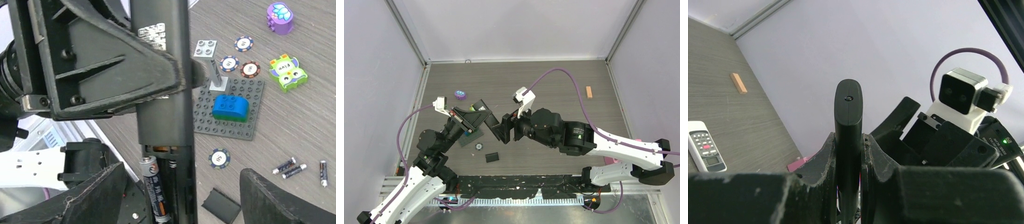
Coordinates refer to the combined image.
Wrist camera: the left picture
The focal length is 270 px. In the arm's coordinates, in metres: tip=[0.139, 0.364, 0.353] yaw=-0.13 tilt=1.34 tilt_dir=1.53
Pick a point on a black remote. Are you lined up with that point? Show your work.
Black remote: pixel (165, 120)
Where the gripper would land if it went straight down: (182, 174)
Gap right in the picture ≈ -0.004 m
Gap up in the picture ≈ 0.027 m
Picture right, in the arm's axes = (cos(yaw), sin(yaw)) = (cos(-0.13), sin(-0.13)) = (0.992, -0.130)
Picture up, in the arm's axes = (-sin(yaw), cos(yaw)) = (0.130, 0.992)
Move = gap right × picture right + gap up × picture up = -0.004 × (0.992, -0.130) + 0.027 × (0.130, 0.992) = (0.000, 0.027) m
Goal = tip + move = (0.139, 0.364) + (0.000, 0.027) = (0.139, 0.391) m
Length of the move = √(0.000² + 0.027²) = 0.027 m
Lined up (within 0.02 m)? 0.027 ≥ 0.02, so no
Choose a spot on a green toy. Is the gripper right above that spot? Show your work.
Green toy: pixel (288, 72)
Where the gripper would land if it went straight down: (182, 174)
Gap right in the picture ≈ 0.091 m
Gap up in the picture ≈ 0.287 m
Picture right, in the arm's axes = (cos(yaw), sin(yaw)) = (cos(-0.13), sin(-0.13)) = (0.992, -0.130)
Picture up, in the arm's axes = (-sin(yaw), cos(yaw)) = (0.130, 0.992)
Move = gap right × picture right + gap up × picture up = 0.091 × (0.992, -0.130) + 0.287 × (0.130, 0.992) = (0.128, 0.273) m
Goal = tip + move = (0.139, 0.364) + (0.128, 0.273) = (0.267, 0.637) m
Length of the move = √(0.128² + 0.273²) = 0.302 m
Lined up (within 0.02 m)? 0.302 ≥ 0.02, so no
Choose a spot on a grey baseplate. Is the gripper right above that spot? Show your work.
Grey baseplate: pixel (245, 126)
Where the gripper would land if it went straight down: (182, 174)
Gap right in the picture ≈ 0.000 m
Gap up in the picture ≈ 0.195 m
Picture right, in the arm's axes = (cos(yaw), sin(yaw)) = (cos(-0.13), sin(-0.13)) = (0.992, -0.130)
Picture up, in the arm's axes = (-sin(yaw), cos(yaw)) = (0.130, 0.992)
Move = gap right × picture right + gap up × picture up = 0.000 × (0.992, -0.130) + 0.195 × (0.130, 0.992) = (0.025, 0.193) m
Goal = tip + move = (0.139, 0.364) + (0.025, 0.193) = (0.164, 0.557) m
Length of the move = √(0.025² + 0.193²) = 0.195 m
Lined up (within 0.02 m)? 0.195 ≥ 0.02, so no
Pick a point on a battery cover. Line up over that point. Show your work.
Battery cover: pixel (221, 206)
Where the gripper would land if it went straight down: (182, 174)
Gap right in the picture ≈ -0.056 m (measured parallel to the ground, though from here the point appears right of the landing spot)
Gap up in the picture ≈ 0.053 m (measured parallel to the ground, though from here the point appears below the landing spot)
Picture right, in the arm's axes = (cos(yaw), sin(yaw)) = (cos(-0.13), sin(-0.13)) = (0.992, -0.130)
Picture up, in the arm's axes = (-sin(yaw), cos(yaw)) = (0.130, 0.992)
Move = gap right × picture right + gap up × picture up = -0.056 × (0.992, -0.130) + 0.053 × (0.130, 0.992) = (-0.049, 0.060) m
Goal = tip + move = (0.139, 0.364) + (-0.049, 0.060) = (0.090, 0.424) m
Length of the move = √((-0.049)² + 0.060²) = 0.077 m
Lined up before moving (within 0.02 m)? 0.077 ≥ 0.02, so no
